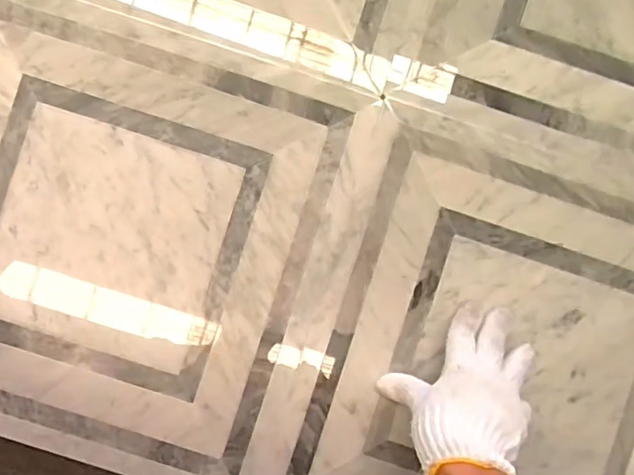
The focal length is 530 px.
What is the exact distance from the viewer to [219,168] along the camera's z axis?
1.555 feet

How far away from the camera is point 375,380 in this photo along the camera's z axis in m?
0.494

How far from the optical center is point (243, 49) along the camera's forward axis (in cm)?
47.6

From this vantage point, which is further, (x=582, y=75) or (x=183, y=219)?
(x=582, y=75)

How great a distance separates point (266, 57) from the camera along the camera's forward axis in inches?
18.87

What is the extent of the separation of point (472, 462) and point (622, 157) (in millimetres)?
324

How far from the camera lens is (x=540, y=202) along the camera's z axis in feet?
1.701

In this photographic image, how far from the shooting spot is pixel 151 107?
465mm

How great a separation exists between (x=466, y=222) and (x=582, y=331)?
147mm

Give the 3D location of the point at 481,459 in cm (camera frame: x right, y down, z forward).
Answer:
(11.3, 15.6, 39.1)

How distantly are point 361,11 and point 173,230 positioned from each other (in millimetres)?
266

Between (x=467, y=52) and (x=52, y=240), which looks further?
(x=467, y=52)

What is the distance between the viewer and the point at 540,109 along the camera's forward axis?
51.4 centimetres

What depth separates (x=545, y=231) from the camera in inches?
20.62

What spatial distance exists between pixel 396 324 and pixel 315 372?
3.40 inches

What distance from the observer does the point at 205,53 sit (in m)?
0.471

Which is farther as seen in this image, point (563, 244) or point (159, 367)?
point (563, 244)

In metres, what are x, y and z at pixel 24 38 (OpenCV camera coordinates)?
(-0.267, -0.182, 0.449)

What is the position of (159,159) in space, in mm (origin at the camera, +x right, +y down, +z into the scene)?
(-146, -72, 467)

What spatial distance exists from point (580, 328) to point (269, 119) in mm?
344

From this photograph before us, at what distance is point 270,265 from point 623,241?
1.085 feet
